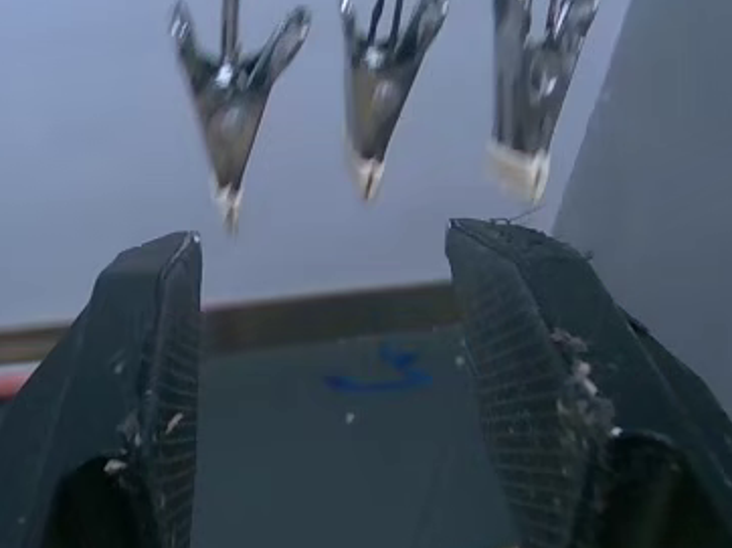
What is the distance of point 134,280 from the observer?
0.083m

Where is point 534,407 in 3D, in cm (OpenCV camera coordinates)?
(1.6, 1.2, 7.9)

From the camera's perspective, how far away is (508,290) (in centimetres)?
8.5

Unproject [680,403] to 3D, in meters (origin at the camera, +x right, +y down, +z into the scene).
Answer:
(0.027, 0.011, 0.072)

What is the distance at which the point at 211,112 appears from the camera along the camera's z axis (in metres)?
0.199

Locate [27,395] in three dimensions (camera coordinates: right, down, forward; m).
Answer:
(-0.031, 0.011, 0.070)

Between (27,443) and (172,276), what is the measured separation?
0.085ft

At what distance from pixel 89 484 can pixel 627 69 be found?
1.031 metres

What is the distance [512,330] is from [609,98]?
102.0 cm

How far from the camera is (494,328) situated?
9.0 centimetres

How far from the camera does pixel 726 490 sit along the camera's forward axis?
6.9 cm

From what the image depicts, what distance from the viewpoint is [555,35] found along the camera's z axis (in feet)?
0.563

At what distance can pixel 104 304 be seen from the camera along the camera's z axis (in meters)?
0.079

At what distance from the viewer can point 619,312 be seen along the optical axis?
0.260 feet

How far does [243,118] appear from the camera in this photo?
0.657ft
